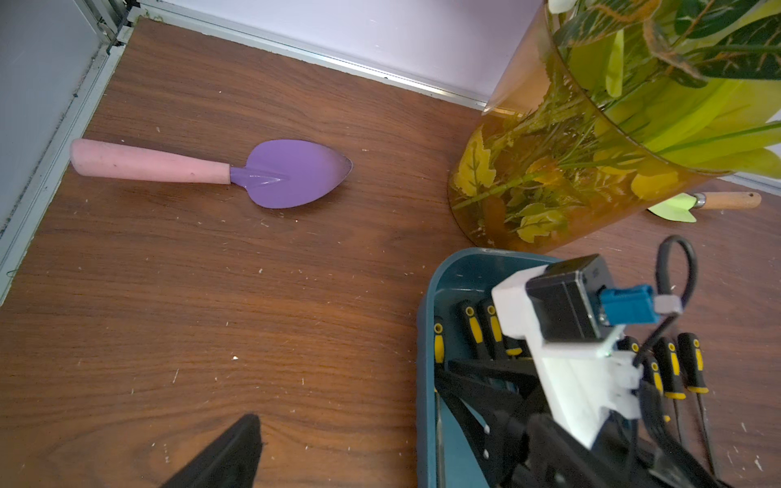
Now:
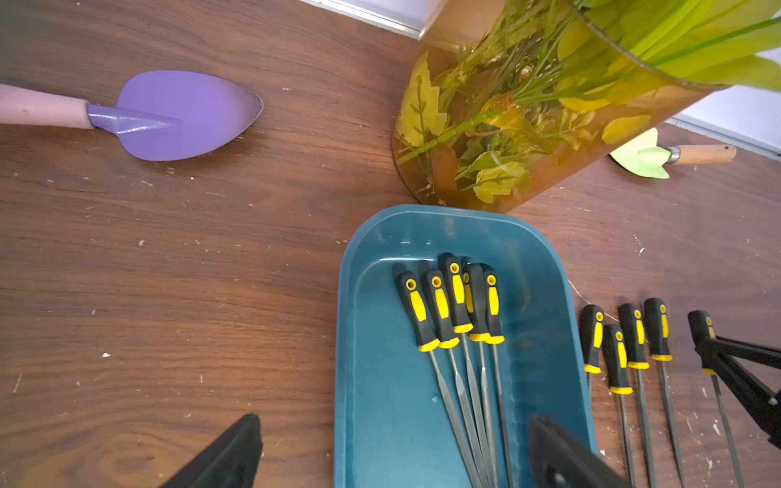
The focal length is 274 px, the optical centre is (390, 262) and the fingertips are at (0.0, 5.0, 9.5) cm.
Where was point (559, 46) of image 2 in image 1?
[595, 127]
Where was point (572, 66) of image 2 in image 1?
[607, 141]
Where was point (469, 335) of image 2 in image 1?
[518, 357]
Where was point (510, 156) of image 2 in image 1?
[552, 206]
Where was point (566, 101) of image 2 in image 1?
[601, 168]
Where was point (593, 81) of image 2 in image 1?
[625, 155]
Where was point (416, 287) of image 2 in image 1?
[474, 313]
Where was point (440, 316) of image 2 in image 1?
[495, 340]
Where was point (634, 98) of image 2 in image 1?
[661, 168]
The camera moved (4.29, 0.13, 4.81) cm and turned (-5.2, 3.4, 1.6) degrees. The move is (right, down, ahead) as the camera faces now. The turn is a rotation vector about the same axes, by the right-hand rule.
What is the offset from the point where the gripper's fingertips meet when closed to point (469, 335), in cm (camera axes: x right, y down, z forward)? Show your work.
In image 1: (518, 357)
Lens distortion: small
With the camera's turn undone = (518, 357) rotated by (5.2, -3.4, -1.6) degrees = (498, 325)
Parallax in x = 498 - 469 = 29 px
Pixels from centre = 498 - 390 = 108 px
Depth = (focal length * move right - pixels from centre * move ahead) / parallax = (274 * 4.29 - 108 * 4.81) / 29 = (1175.46 - 519.48) / 29 = 655.98 / 29 = 22.6 cm
Right of the camera: about 6.4 cm
Down from the camera: about 5.6 cm
Offset = (right, down, depth) - fingertips = (6.4, 5.6, 22.6) - (0.0, 5.0, 9.5) = (6.4, 0.6, 13.1) cm
Between the fingers? no
